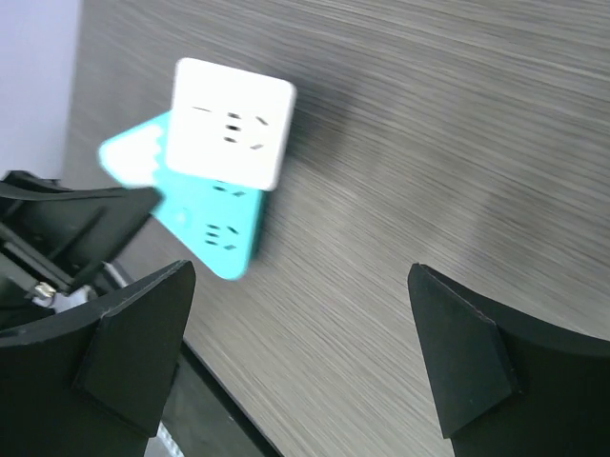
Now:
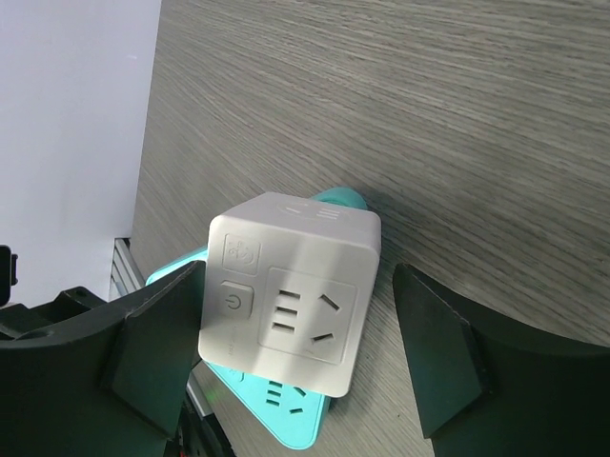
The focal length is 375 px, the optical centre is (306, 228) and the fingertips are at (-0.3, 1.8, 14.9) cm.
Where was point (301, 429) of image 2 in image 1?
[234, 262]
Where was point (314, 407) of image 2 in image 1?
[245, 243]
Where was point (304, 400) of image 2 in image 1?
[237, 238]
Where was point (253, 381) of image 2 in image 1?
[197, 227]
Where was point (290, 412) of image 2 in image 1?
[224, 249]
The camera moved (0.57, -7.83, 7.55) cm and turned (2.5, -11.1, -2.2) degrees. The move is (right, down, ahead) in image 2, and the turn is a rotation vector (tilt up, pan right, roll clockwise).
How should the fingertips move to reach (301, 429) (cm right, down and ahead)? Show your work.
In image 1: (234, 262)
Lens distortion: small
Corrected for the turn = (234, 262) rotated by (-2.5, 11.1, 2.2) degrees = (306, 276)
Parallax in y = 276 - 429 = -153 px
Pixels from centre = 276 - 228 = 48 px
Depth = (focal length * move down - pixels from centre * move ahead) / parallax = (375 * (-7.83) - 48 * 7.55) / (-153) = (-2936.25 - 362.4) / (-153) = -3298.65 / (-153) = 21.6 cm
Right of the camera: about -0.3 cm
Down from the camera: about 11.8 cm
Offset = (right, down, depth) - fingertips = (-0.3, 11.8, 21.6) - (-0.3, 1.8, 14.9) = (0.0, 10.0, 6.7) cm
Between the fingers? no
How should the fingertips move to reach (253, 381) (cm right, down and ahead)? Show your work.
In image 1: (197, 227)
Lens distortion: small
Corrected for the turn = (197, 227) rotated by (-2.5, 11.1, 2.2) degrees = (272, 240)
Parallax in y = 240 - 381 = -141 px
Pixels from centre = 240 - 228 = 12 px
Depth = (focal length * move down - pixels from centre * move ahead) / parallax = (375 * (-7.83) - 12 * 7.55) / (-141) = (-2936.25 - 90.6) / (-141) = -3026.85 / (-141) = 21.5 cm
Right of the camera = (x - centre x) * depth / focal length = (253 - 306) * 21.5 / 375 = -3.0 cm
Down from the camera = (y - centre y) * depth / focal length = (381 - 228) * 21.5 / 375 = 8.8 cm
Offset = (right, down, depth) - fingertips = (-3.0, 8.8, 21.5) - (-0.3, 1.8, 14.9) = (-2.7, 7.0, 6.6) cm
Between the fingers? no
